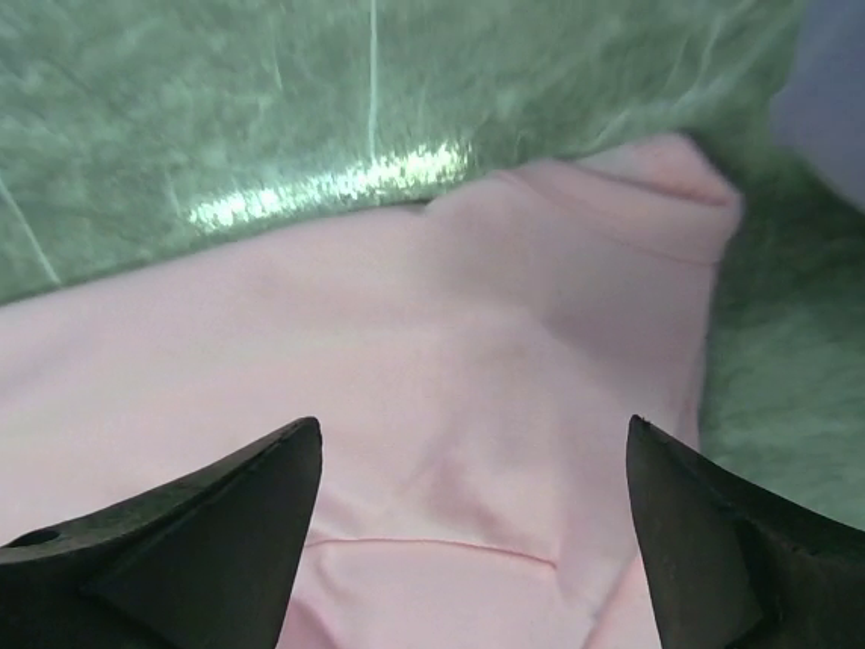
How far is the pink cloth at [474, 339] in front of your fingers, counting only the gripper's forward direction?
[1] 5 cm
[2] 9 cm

[1] 5 cm

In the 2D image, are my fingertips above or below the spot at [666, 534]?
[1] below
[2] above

[2] above

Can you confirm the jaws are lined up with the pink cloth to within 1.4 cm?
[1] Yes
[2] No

[2] No

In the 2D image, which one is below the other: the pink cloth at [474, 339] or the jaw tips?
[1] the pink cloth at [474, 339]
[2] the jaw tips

[2] the jaw tips

